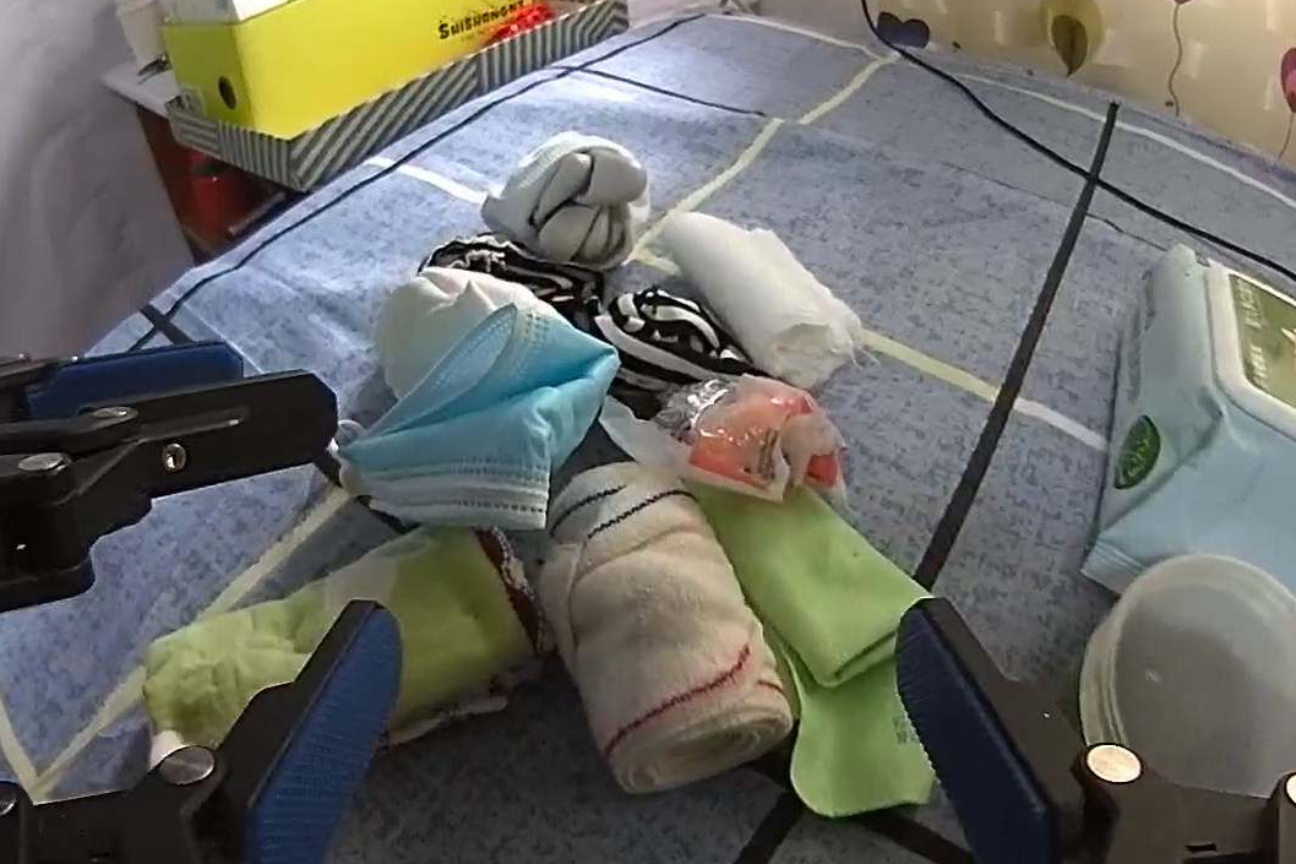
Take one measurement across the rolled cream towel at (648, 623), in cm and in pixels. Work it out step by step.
Real size ≈ 4.3 cm
Endpoints: (563, 657), (739, 588)
Size in pixels = sqrt((739 - 563)^2 + (657 - 588)^2) = 189 px
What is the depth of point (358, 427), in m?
0.26
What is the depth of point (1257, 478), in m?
0.15
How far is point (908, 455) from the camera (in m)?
0.24
